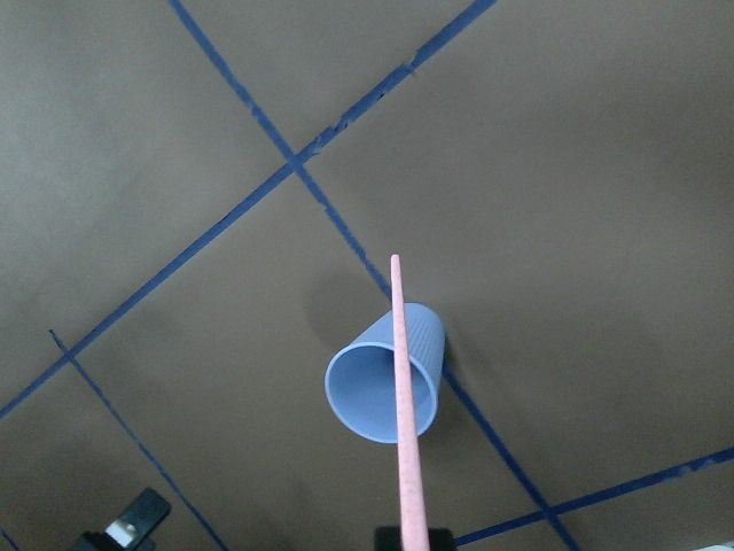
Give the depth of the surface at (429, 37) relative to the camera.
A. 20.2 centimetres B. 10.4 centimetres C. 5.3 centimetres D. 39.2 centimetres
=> D. 39.2 centimetres
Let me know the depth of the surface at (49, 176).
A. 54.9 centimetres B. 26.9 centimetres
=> A. 54.9 centimetres
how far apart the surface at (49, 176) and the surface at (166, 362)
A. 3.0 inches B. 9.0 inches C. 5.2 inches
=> B. 9.0 inches
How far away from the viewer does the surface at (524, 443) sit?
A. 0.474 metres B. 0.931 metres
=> A. 0.474 metres
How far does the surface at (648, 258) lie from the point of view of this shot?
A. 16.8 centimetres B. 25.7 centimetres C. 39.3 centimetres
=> C. 39.3 centimetres
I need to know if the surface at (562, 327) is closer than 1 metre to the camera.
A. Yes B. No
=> A. Yes
